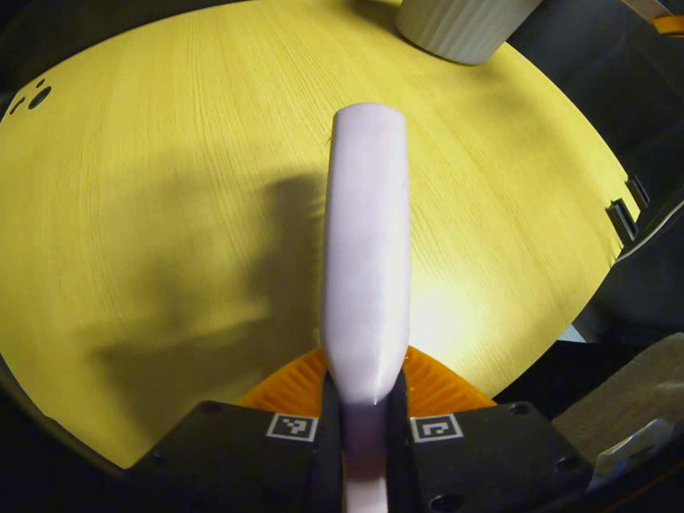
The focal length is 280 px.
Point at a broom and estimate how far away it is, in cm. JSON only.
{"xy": [367, 247], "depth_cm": 10.3}
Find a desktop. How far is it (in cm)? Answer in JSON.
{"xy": [166, 184], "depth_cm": 18.4}
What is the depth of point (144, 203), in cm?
17.6
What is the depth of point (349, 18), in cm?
29.9
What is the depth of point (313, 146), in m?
0.223
